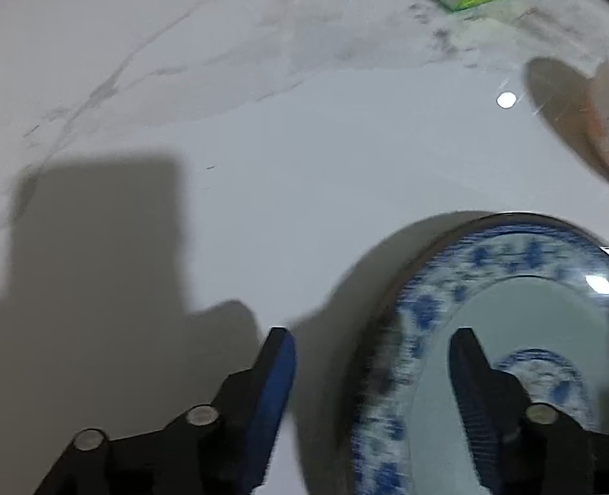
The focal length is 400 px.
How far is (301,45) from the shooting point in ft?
0.716

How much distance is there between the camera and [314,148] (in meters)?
0.190

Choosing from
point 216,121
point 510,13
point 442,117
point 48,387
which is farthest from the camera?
point 510,13

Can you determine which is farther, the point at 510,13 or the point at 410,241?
the point at 510,13

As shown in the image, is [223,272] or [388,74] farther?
[388,74]

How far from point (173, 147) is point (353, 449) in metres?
0.151

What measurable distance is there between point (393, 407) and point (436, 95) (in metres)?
0.176

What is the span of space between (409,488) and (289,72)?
209 mm

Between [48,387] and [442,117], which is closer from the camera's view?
[48,387]

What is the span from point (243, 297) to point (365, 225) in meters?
0.063

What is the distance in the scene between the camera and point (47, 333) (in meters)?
0.142

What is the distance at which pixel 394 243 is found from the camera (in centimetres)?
17.5

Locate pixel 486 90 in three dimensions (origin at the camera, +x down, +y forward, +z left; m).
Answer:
(-0.103, 0.226, -0.115)

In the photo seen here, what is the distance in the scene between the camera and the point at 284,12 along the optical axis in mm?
230

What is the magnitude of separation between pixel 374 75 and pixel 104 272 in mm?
177

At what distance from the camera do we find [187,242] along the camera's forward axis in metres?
0.165

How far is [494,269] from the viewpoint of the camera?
160 millimetres

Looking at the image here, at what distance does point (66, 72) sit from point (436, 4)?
268mm

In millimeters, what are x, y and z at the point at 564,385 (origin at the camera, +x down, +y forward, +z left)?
(66, 149, -117)

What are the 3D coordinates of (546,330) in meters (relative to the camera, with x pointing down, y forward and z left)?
(0.039, 0.157, -0.109)

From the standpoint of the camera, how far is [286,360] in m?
0.112

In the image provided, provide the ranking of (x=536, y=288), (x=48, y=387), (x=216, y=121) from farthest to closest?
(x=216, y=121), (x=536, y=288), (x=48, y=387)

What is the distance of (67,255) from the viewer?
0.510 feet
